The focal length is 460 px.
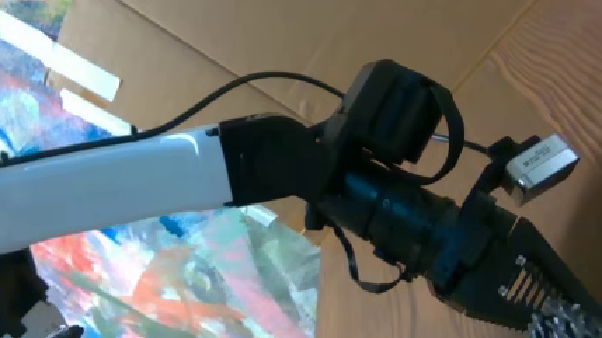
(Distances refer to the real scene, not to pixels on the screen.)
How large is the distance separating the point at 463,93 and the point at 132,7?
54.5 cm

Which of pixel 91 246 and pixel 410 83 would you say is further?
pixel 91 246

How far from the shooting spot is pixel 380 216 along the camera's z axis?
0.31 m

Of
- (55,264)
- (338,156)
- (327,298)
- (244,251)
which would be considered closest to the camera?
(338,156)

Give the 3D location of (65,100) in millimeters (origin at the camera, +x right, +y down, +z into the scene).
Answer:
(-437, -127, 835)

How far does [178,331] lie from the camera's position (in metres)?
1.10

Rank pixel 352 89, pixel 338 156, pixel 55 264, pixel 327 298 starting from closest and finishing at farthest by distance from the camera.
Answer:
pixel 338 156 < pixel 352 89 < pixel 327 298 < pixel 55 264

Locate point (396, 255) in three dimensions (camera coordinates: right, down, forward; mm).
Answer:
(65, 60, 311)

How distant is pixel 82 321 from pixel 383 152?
1081 millimetres

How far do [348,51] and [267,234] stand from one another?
1.359ft

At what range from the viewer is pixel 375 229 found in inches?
12.39

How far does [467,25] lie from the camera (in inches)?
27.33

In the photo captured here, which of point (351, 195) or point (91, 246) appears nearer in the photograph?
point (351, 195)

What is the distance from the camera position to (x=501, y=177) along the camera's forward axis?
314 millimetres

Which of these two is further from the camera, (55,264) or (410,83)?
(55,264)

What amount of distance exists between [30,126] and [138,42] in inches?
11.73

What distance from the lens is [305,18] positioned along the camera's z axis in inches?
28.32

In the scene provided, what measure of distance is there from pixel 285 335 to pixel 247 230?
0.31 m

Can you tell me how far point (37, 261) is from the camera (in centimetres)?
104.0

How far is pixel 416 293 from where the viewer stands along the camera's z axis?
1.700ft

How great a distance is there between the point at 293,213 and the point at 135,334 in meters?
0.57

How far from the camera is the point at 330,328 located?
663 mm

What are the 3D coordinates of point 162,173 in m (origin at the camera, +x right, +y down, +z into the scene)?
(-0.091, 0.003, 0.295)
